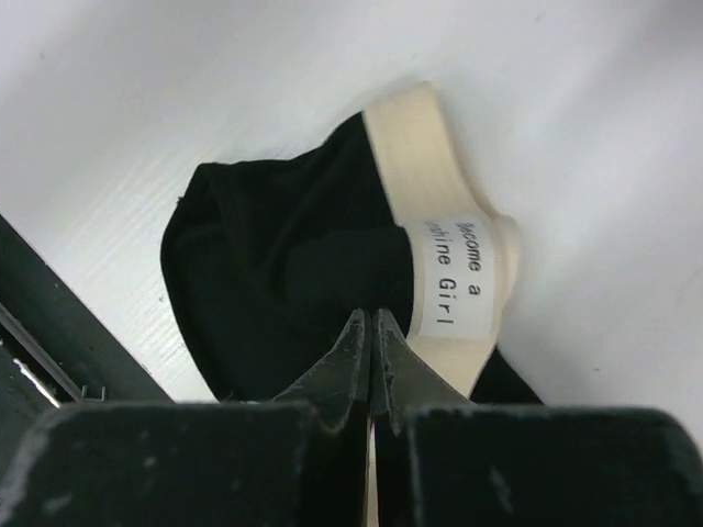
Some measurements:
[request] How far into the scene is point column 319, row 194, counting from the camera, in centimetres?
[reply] Approximately 24.0 cm
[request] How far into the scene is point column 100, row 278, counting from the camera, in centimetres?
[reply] Approximately 26.2 cm
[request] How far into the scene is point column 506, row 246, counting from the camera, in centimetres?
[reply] Approximately 22.6 cm
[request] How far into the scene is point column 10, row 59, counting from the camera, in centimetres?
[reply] Approximately 26.9 cm
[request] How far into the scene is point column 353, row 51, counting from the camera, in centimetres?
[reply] Approximately 24.9 cm
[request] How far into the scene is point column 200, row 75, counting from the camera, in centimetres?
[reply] Approximately 25.8 cm
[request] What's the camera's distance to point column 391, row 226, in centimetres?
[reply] Approximately 23.0 cm
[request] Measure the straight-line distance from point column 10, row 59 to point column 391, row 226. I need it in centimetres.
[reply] Approximately 23.0 cm
